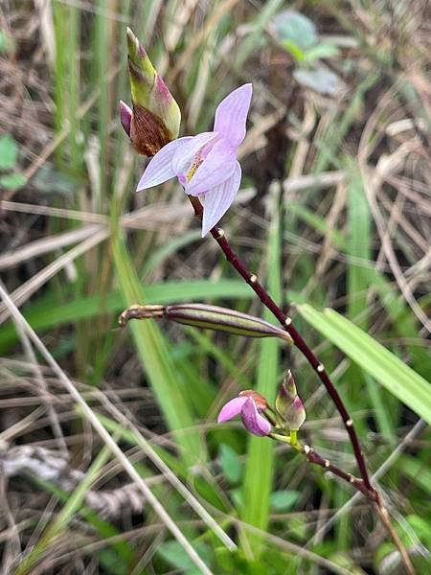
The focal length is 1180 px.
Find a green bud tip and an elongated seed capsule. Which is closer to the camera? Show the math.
Green bud tip: pixel (149, 103), depth ~ 22.8 cm
Elongated seed capsule: pixel (209, 319), depth ~ 26.7 cm
Depths: 22.8 < 26.7
Answer: green bud tip
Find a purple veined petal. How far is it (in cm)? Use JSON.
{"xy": [219, 199], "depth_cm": 23.4}
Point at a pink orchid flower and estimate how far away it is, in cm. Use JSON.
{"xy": [206, 160], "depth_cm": 23.0}
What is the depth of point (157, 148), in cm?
23.4
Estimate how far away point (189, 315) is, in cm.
26.6
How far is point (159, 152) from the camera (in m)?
0.23
